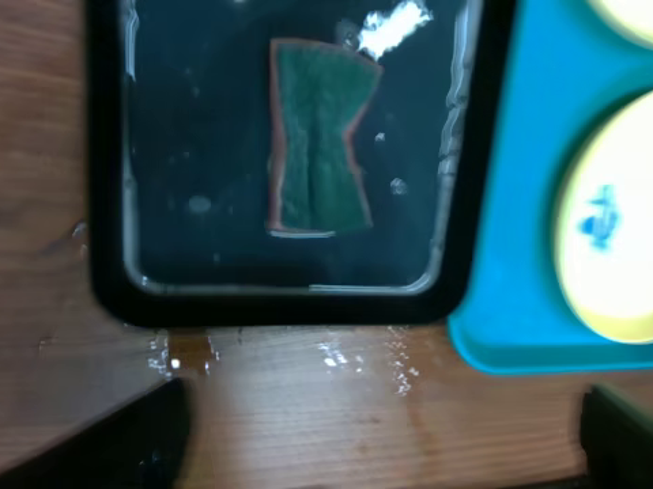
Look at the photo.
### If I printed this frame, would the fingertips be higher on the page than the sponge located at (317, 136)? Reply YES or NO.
NO.

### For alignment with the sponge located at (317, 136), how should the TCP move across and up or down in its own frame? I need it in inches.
It's 1.4 in to the left and 0.9 in up in the gripper's frame.

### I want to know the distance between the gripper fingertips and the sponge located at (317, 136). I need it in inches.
Something like 6.6 in.

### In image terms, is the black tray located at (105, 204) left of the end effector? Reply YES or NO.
YES

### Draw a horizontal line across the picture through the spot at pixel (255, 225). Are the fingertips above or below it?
In the picture, the fingertips are below the spot at pixel (255, 225).

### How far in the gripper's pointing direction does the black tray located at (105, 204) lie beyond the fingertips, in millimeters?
Around 128 mm to go.

